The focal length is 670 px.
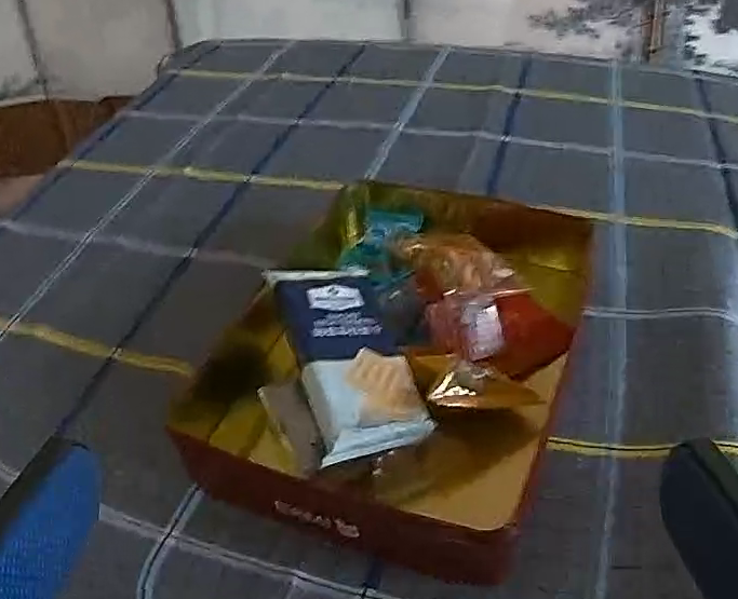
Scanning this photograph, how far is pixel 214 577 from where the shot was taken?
30.2 centimetres

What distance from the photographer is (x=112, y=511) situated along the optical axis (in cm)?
33.2

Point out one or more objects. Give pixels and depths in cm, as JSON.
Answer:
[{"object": "orange pack", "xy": [492, 324], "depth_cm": 35.7}, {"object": "plaid tablecloth", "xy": [708, 188], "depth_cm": 52.1}, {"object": "blue-and-white biscuit pack", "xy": [346, 351], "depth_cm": 34.6}]

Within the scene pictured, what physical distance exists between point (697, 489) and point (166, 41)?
4.906ft

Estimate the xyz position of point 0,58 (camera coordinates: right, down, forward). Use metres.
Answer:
(-1.009, -0.637, 1.525)

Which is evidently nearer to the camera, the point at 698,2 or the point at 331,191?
the point at 331,191

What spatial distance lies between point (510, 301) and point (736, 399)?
0.153 metres

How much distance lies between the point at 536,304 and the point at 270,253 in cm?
20.4

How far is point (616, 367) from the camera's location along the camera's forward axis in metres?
0.385

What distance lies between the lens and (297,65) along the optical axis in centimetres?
77.3

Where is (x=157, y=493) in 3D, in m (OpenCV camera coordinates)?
(-0.116, 0.108, 0.341)

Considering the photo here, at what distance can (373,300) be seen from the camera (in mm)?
379

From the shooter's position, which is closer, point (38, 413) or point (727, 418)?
point (727, 418)

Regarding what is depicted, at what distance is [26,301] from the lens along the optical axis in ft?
1.550

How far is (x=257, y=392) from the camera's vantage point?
391 millimetres

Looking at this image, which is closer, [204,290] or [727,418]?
[727,418]

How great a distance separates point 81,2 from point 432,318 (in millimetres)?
1406

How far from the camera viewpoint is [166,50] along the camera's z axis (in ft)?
4.530
